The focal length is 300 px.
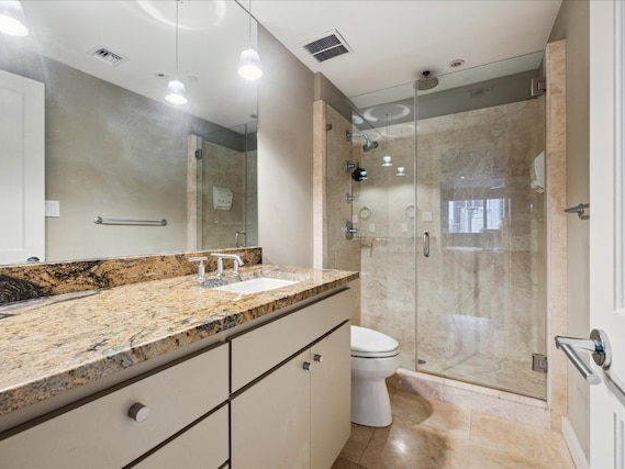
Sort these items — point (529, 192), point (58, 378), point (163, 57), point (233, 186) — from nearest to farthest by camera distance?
point (58, 378)
point (163, 57)
point (233, 186)
point (529, 192)

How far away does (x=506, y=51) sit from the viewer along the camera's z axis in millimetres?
2150

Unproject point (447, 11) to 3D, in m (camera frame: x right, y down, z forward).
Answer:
(0.79, -1.31, 1.79)

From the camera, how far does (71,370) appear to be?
0.47m

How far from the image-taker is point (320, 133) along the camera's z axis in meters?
2.50

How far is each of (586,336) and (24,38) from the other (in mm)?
2574

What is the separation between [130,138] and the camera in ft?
4.24

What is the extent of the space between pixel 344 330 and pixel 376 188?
6.31 ft

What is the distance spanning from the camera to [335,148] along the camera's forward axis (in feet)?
8.95

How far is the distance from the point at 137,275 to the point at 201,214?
48 centimetres

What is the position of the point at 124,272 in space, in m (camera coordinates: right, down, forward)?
(-0.76, 0.16, 1.20)

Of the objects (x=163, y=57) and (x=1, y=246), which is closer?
(x=1, y=246)

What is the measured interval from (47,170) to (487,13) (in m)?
2.36

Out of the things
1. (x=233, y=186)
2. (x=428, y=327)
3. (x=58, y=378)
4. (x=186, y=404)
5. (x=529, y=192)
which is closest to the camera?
(x=58, y=378)

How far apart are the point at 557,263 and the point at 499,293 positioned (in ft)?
3.25

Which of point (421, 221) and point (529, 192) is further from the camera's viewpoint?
point (421, 221)

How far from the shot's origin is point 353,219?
9.92ft

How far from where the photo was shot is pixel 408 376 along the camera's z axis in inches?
87.8

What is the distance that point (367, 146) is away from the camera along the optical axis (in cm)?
312

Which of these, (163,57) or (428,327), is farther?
(428,327)

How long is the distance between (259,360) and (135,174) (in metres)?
0.98

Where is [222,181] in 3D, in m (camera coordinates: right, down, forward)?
(-0.54, -0.31, 1.78)

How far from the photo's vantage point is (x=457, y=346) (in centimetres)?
271
